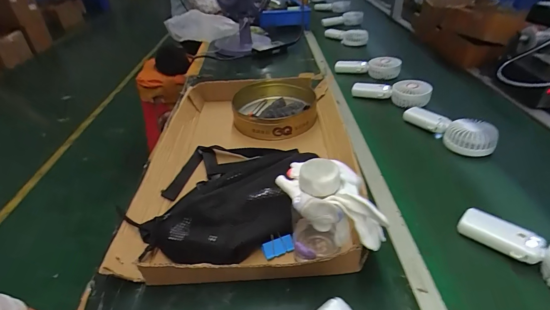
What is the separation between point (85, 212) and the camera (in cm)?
145.5

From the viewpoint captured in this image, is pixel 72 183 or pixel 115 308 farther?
pixel 72 183

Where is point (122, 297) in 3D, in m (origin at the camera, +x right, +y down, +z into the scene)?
(-0.186, 0.173, 0.374)

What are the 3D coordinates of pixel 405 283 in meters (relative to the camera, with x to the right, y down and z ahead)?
(0.159, 0.156, 0.376)

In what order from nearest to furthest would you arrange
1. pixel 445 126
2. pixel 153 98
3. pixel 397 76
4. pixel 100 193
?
pixel 445 126 → pixel 397 76 → pixel 153 98 → pixel 100 193

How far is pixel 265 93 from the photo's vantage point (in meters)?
0.761

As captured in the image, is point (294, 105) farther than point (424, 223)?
Yes

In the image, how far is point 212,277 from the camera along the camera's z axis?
37.2 centimetres

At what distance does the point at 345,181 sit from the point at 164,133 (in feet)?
1.601

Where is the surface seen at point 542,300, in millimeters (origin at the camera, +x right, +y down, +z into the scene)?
(328, 178, 379)

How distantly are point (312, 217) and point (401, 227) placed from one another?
0.213 m

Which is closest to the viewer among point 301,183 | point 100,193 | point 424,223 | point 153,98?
point 301,183

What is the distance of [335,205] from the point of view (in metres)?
0.314

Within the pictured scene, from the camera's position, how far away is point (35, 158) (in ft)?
5.214

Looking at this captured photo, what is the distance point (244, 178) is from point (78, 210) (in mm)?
1359

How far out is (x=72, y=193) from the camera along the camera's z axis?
59.25 inches

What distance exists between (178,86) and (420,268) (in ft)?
3.473

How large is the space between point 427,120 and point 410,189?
150mm

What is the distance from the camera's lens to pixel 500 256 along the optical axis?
41.6cm

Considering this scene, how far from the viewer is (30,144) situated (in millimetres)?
1696

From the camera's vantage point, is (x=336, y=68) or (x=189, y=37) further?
(x=189, y=37)

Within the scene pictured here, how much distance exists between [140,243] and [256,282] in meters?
0.168

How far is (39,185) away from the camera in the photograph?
4.933ft
